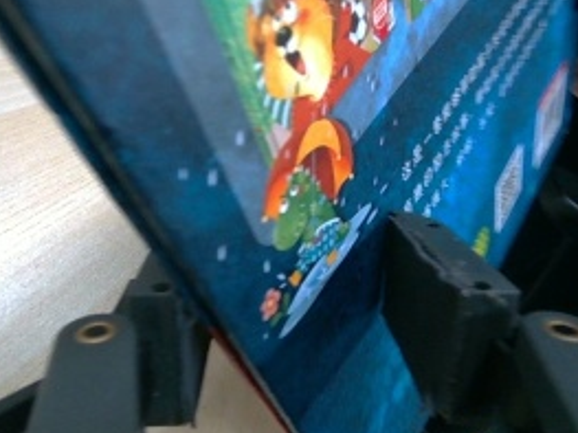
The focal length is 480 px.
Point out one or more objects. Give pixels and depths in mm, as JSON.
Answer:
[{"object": "book", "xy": [324, 150], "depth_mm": 96}]

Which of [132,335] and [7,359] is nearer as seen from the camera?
[132,335]

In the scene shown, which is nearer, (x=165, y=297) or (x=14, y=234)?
(x=165, y=297)

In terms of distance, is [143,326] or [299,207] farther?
[299,207]

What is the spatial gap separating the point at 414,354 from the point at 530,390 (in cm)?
2.7

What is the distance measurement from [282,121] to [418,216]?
37mm

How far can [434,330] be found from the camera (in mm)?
82

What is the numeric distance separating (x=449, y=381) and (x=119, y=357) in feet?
0.17

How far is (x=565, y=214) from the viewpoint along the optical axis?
1.147ft

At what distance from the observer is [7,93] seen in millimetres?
186

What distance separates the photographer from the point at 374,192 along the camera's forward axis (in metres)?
0.10

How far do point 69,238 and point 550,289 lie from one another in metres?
0.42

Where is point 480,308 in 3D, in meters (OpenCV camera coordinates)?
(0.029, 0.014, 0.073)

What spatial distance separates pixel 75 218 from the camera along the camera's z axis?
0.17m

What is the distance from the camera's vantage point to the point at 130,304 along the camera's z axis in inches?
2.86

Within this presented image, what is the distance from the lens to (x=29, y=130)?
0.18 metres

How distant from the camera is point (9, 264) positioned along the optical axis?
0.14 meters

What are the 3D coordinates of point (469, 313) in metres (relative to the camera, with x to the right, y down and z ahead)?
(0.027, 0.015, 0.073)
